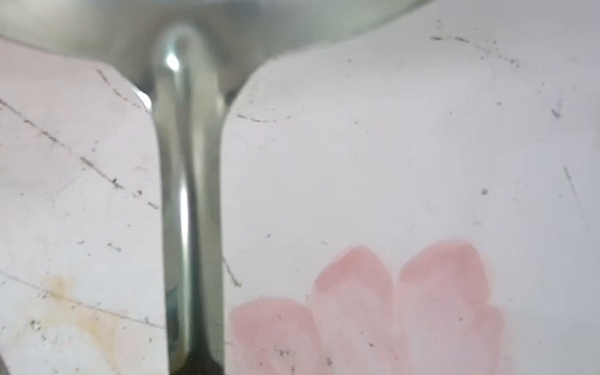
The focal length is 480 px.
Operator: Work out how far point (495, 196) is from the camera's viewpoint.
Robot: ~19.8 cm
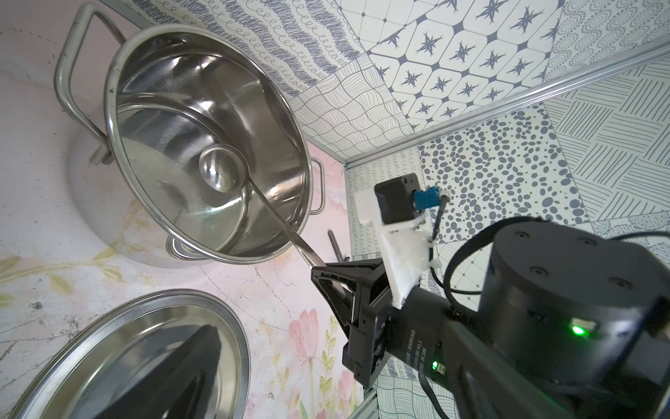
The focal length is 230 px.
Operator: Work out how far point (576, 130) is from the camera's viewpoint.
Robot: ~59.2 cm
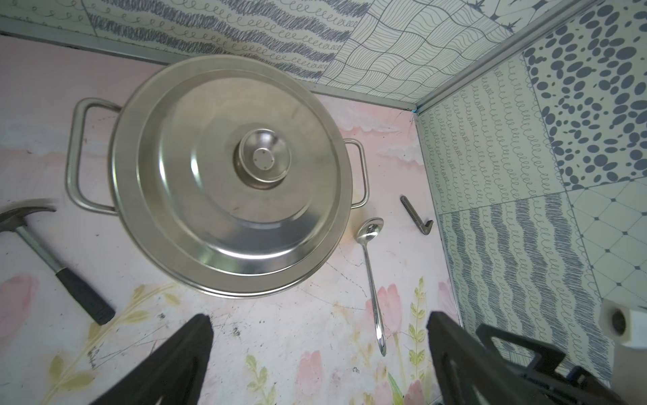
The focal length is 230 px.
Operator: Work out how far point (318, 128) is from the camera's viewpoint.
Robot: ~31.2 cm
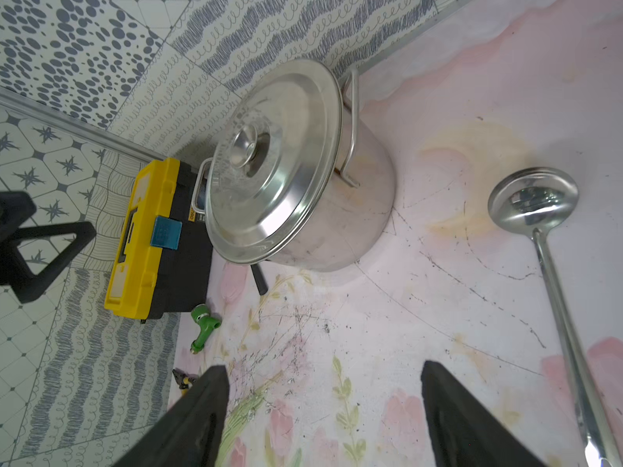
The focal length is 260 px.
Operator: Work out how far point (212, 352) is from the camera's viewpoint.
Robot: ~62.2 cm
